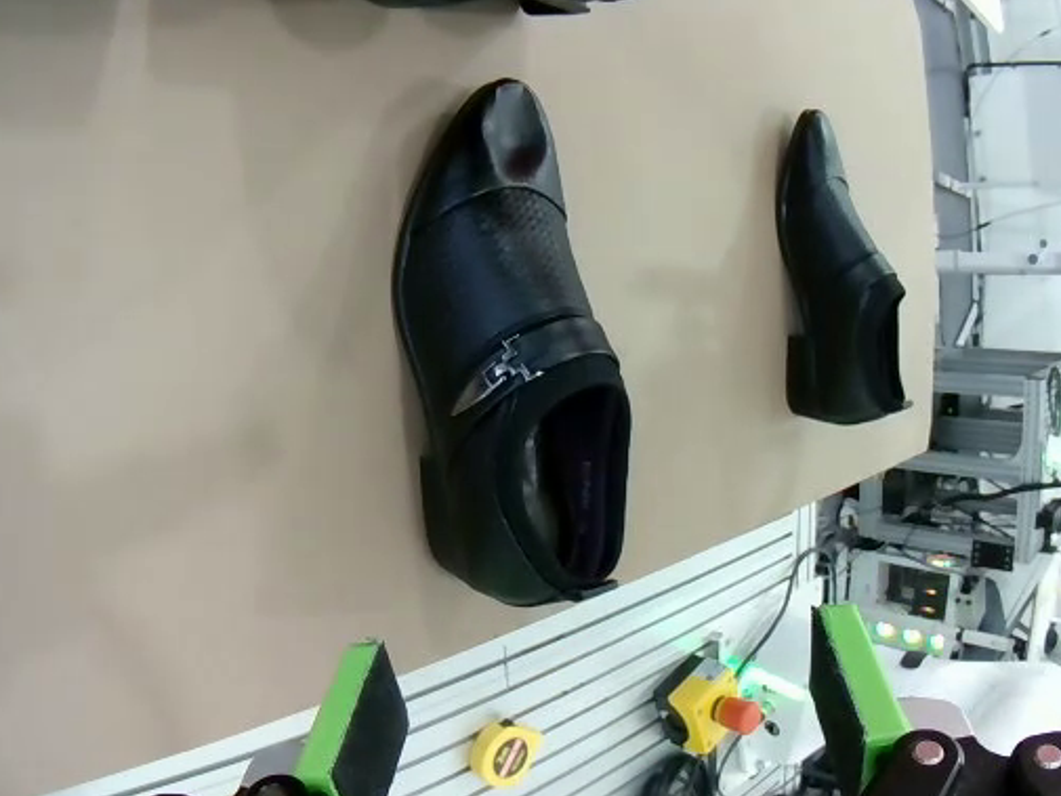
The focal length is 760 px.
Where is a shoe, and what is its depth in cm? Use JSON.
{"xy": [513, 362], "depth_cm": 34.5}
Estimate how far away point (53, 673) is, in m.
0.265
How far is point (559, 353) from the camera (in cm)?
34.7
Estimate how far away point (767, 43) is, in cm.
59.2
